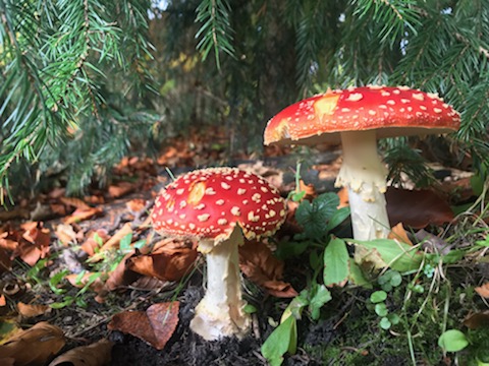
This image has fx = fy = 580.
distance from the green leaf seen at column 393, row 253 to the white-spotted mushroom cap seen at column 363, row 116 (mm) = 101
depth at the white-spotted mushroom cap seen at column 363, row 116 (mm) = 377
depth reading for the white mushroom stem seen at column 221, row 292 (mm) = 428
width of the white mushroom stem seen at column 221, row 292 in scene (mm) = 26
